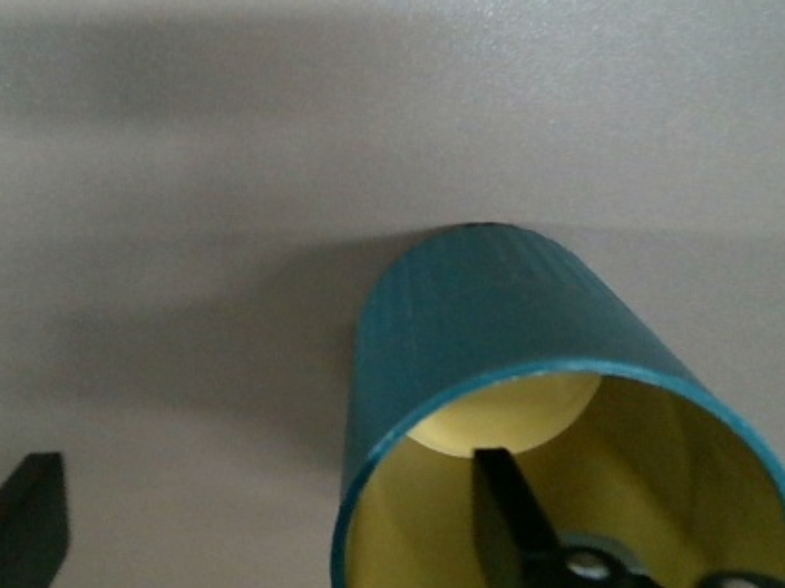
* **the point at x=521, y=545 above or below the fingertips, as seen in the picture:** below
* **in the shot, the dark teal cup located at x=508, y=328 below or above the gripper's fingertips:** above
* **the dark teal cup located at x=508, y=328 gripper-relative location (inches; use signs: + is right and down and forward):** 2, -1, -1
